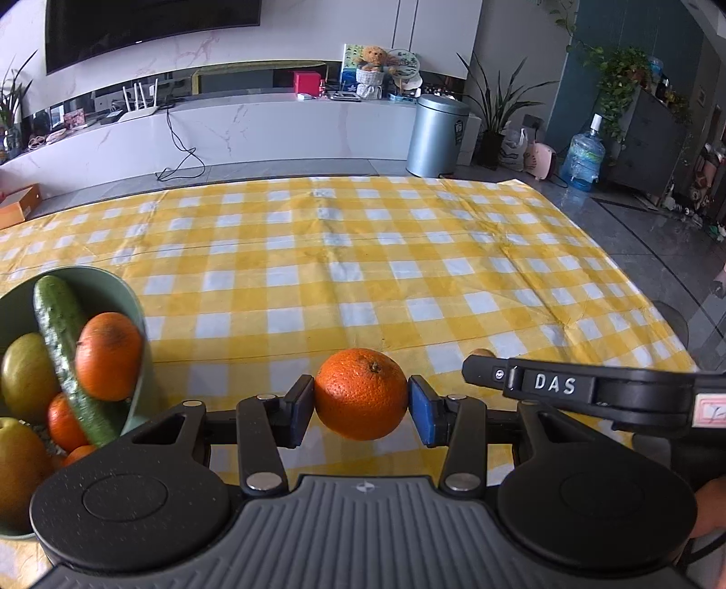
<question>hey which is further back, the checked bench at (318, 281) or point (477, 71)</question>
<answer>point (477, 71)</answer>
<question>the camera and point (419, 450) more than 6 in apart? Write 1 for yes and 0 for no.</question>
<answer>1</answer>
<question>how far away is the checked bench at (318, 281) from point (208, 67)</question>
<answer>67.5 in</answer>
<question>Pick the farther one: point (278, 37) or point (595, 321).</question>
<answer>point (278, 37)</answer>
